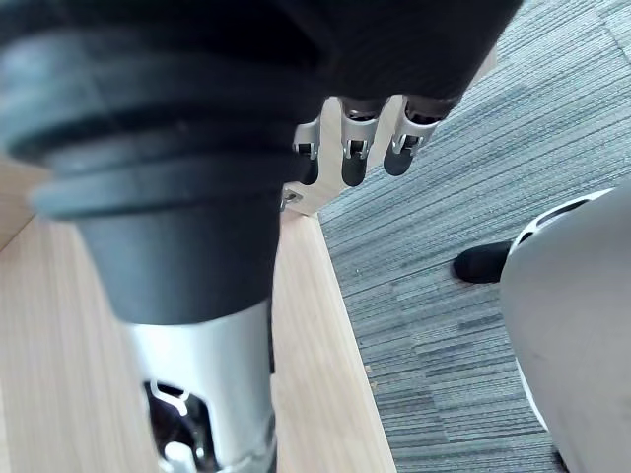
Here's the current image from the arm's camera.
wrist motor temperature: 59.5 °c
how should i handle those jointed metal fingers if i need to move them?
move them gently and don't force the joints, since the small linkages could bend or pinch you.
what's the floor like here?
it's covered in grey carpet with a streaky, lined pattern.
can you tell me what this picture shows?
it's a close-up of a robot hand with silver and black fingers by a pale wood-look surface, with grey carpet below and a smooth whitish rounded object on the right.
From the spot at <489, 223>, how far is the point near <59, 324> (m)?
Straight-line distance, the spot at <489, 223> to the point near <59, 324>: 0.679 m.
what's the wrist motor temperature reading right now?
the wrist motor is reading 59.5 °c.
